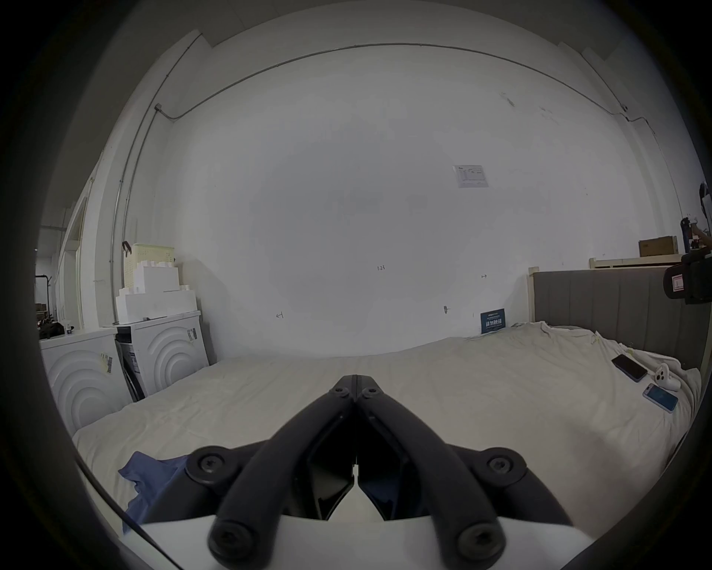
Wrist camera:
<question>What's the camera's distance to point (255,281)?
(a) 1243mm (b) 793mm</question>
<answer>(a) 1243mm</answer>
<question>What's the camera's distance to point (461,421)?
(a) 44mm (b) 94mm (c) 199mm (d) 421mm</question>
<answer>(d) 421mm</answer>
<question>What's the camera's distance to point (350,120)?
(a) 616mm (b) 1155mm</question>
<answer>(b) 1155mm</answer>
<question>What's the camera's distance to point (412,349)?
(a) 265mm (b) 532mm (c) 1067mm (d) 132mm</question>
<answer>(c) 1067mm</answer>
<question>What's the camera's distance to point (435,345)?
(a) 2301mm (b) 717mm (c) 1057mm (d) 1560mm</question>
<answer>(c) 1057mm</answer>
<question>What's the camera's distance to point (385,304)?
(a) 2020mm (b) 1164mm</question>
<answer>(b) 1164mm</answer>
